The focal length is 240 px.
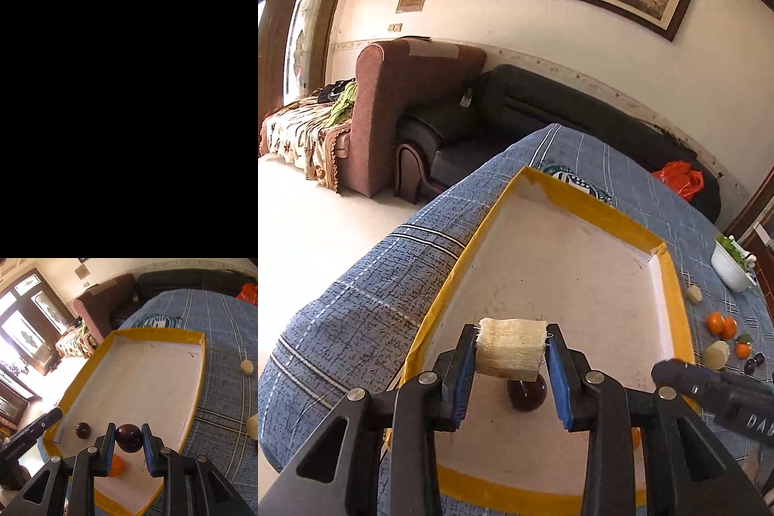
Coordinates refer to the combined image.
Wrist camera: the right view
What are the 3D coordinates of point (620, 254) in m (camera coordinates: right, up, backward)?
(0.142, 0.005, -0.311)

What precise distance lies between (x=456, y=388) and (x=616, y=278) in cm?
24.8

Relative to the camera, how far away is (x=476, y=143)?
1248mm

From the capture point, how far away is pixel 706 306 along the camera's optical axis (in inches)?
12.56

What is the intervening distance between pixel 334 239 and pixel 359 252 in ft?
0.604

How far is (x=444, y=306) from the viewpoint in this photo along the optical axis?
0.150 metres

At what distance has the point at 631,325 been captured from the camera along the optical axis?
232mm

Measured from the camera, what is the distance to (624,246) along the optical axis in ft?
1.070

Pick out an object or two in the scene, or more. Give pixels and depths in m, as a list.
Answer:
- dark plum [527, 395]: 0.134 m
- yellow-rimmed white tray [674, 286]: 0.252 m

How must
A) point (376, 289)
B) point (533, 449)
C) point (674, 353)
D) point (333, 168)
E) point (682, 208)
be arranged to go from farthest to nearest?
point (333, 168) → point (682, 208) → point (674, 353) → point (376, 289) → point (533, 449)

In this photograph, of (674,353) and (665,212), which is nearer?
(674,353)

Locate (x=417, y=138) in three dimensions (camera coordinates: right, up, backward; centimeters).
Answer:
(-50.1, 62.1, -107.3)

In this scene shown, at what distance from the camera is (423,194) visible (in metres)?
1.281

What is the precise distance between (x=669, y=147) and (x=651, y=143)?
14.3cm

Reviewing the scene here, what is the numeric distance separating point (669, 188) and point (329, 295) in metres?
0.843

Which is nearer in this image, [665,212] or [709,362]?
[709,362]

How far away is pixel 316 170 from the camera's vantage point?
1.117m

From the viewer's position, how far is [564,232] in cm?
29.4
